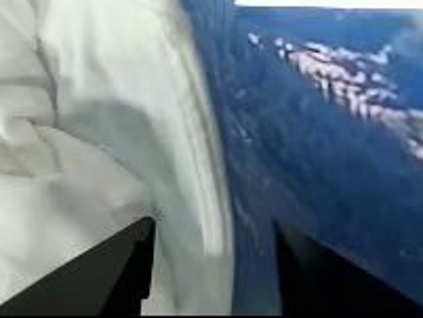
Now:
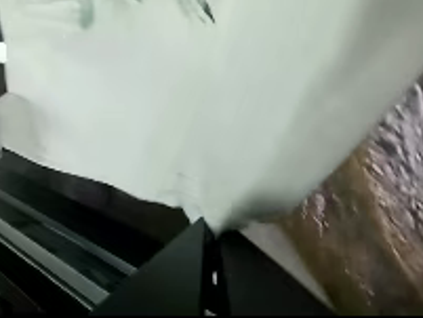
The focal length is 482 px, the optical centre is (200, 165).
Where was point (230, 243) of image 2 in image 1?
on the gripper
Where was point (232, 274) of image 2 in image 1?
on the gripper
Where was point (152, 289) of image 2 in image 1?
on the gripper
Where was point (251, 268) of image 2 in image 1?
on the gripper
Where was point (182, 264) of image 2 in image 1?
on the gripper
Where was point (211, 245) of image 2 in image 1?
on the gripper
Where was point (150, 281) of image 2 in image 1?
on the gripper
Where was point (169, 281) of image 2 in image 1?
on the gripper
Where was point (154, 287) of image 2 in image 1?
on the gripper
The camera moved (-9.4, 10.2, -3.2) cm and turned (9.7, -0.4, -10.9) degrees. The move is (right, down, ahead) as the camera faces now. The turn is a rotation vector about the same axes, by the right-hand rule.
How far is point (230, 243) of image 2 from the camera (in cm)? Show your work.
Same point in image 1: it moves with the camera, so can't triangulate
Estimated depth ≈ 14.0 cm
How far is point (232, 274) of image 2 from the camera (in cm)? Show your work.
Same point in image 1: it moves with the camera, so can't triangulate
Estimated depth ≈ 12.2 cm
